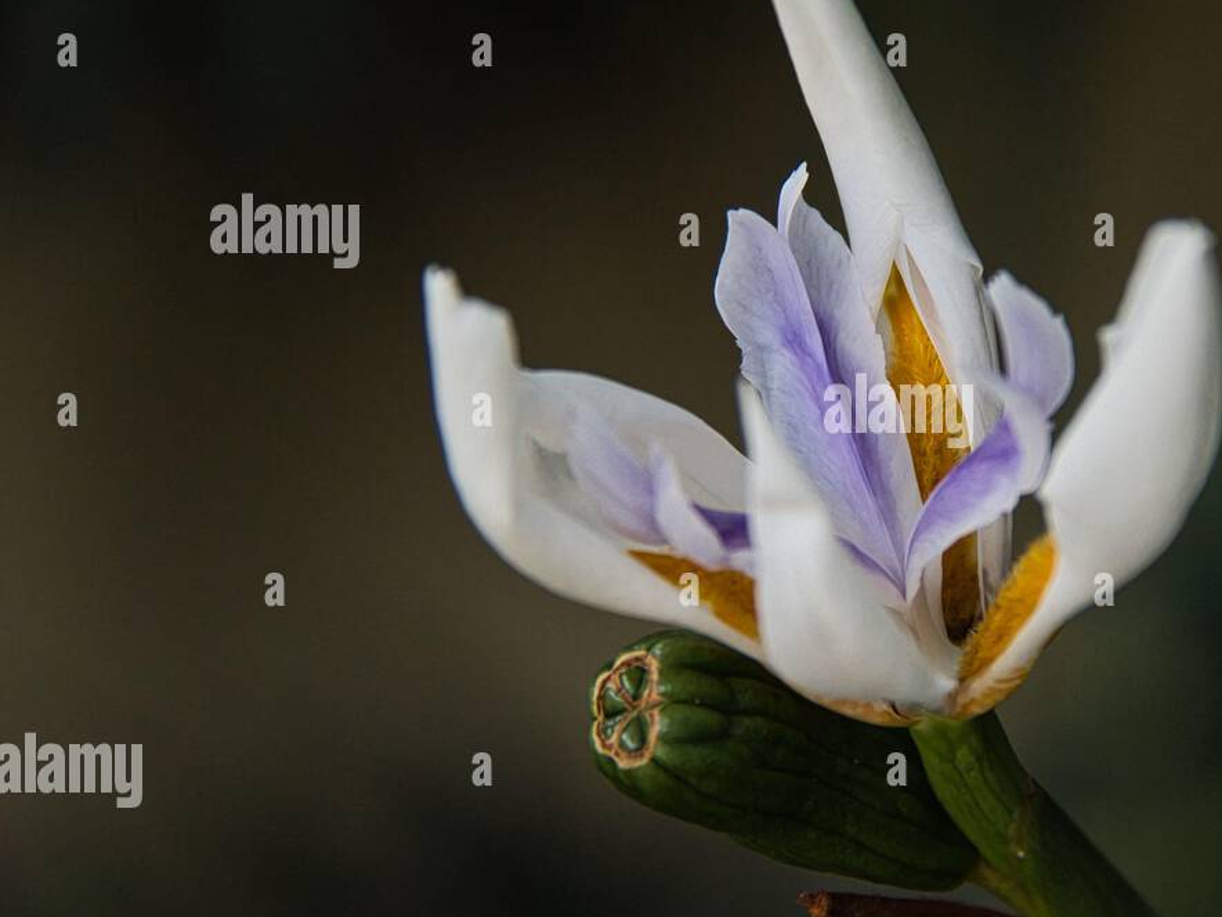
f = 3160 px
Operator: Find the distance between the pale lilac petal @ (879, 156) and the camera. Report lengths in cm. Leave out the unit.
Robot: 21.3
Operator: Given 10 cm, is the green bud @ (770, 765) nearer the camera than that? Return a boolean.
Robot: false
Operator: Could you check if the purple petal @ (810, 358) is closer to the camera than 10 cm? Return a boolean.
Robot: false
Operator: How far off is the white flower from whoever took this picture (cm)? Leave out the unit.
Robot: 20.4
